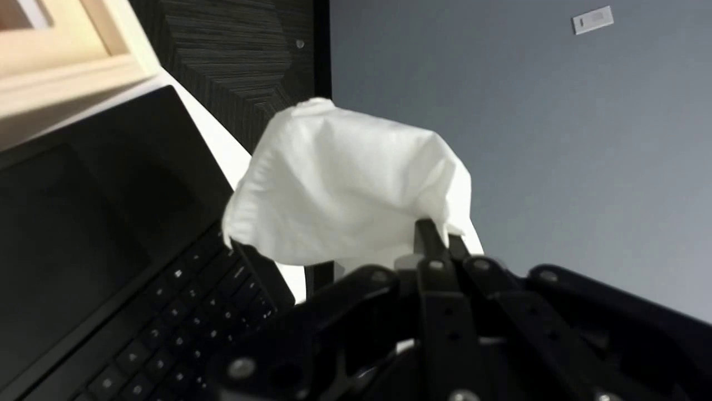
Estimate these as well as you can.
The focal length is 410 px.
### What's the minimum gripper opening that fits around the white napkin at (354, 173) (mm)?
I'd put it at 67 mm.

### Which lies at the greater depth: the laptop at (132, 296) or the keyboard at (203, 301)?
I think the keyboard.

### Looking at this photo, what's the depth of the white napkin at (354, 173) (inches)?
Approximately 6.5 in.

